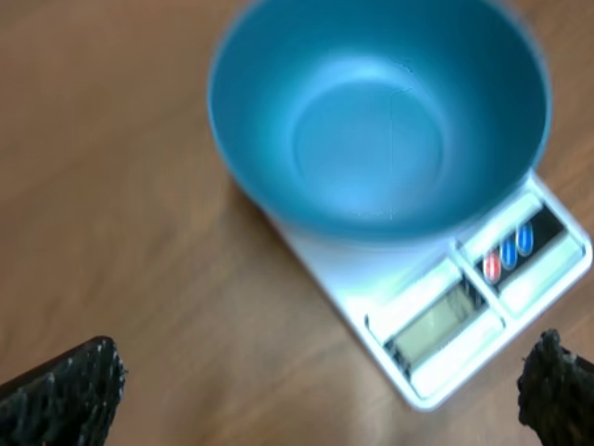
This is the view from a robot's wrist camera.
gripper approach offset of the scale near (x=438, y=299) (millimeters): 133
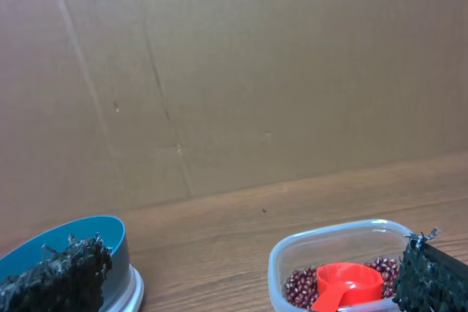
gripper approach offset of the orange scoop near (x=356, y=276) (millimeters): 158
